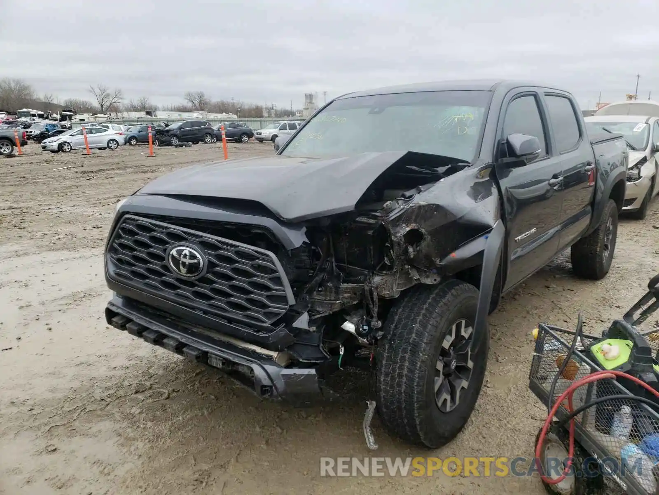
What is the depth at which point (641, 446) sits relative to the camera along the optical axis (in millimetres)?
1845

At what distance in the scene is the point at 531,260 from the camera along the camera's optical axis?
345cm

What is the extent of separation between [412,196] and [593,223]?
117 inches

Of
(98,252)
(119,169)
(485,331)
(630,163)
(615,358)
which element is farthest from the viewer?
(119,169)

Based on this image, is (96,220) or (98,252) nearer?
(98,252)

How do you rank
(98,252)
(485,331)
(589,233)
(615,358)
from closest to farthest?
(615,358) < (485,331) < (589,233) < (98,252)

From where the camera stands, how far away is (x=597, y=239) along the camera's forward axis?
475 cm

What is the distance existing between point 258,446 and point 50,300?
3011mm

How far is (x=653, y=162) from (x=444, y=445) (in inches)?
295

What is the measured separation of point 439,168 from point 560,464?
166cm

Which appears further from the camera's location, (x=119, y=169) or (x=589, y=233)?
(x=119, y=169)

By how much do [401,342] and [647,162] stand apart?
749 centimetres

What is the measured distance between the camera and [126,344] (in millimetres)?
3713

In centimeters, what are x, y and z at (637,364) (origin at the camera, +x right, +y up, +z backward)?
(131, -50, -205)

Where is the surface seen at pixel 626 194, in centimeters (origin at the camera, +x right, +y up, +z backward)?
(462, 82, -753)

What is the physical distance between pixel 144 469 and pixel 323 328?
1161mm

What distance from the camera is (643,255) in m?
5.96

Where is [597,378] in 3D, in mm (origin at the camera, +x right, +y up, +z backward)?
(1077, -523, -1941)

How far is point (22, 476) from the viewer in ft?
7.79

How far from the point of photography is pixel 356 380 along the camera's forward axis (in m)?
3.13

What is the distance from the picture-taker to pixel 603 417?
2008mm

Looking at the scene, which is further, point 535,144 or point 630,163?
point 630,163

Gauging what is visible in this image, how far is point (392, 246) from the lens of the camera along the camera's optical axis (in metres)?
2.35
